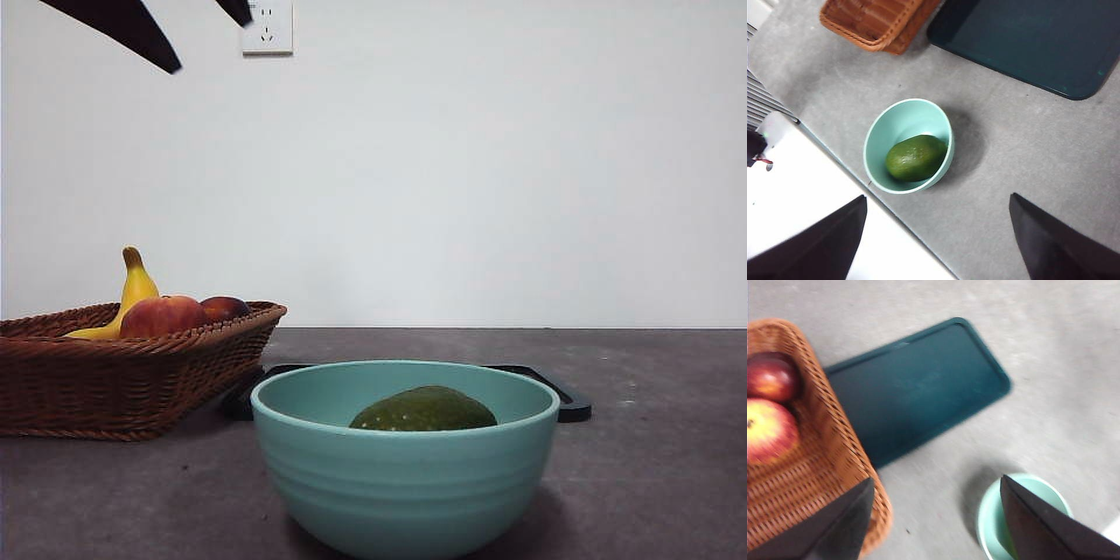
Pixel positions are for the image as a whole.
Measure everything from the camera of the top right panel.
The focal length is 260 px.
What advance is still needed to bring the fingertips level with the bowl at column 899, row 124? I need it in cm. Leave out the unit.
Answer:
24.4
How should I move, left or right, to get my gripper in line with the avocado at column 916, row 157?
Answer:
left
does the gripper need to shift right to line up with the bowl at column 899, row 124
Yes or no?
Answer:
no
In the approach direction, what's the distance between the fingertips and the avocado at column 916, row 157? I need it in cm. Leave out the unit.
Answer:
17.7
